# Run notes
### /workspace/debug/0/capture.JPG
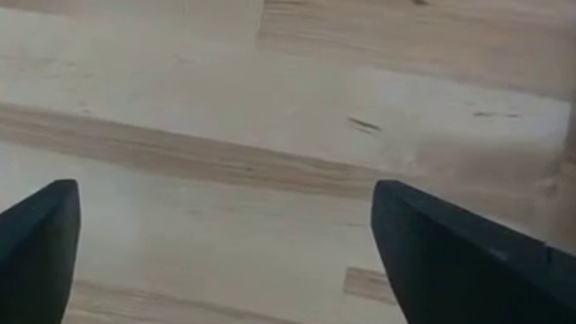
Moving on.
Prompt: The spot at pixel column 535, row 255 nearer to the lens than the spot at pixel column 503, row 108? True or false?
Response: true

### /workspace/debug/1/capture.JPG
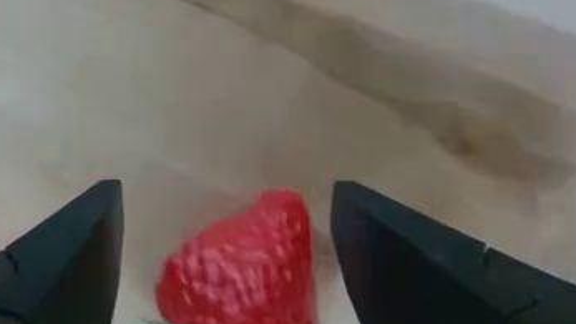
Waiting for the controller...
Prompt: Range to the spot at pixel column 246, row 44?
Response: 0.111 m

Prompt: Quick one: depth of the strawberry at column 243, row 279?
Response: 0.099 m

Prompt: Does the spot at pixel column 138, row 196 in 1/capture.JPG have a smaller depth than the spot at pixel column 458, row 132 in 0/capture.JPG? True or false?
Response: true

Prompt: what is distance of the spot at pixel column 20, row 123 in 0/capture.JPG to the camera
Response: 0.234 m

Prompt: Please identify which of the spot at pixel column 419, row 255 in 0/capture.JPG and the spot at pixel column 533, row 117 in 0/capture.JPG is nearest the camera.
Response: the spot at pixel column 419, row 255 in 0/capture.JPG

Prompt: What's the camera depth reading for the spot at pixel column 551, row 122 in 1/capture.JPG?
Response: 0.117 m

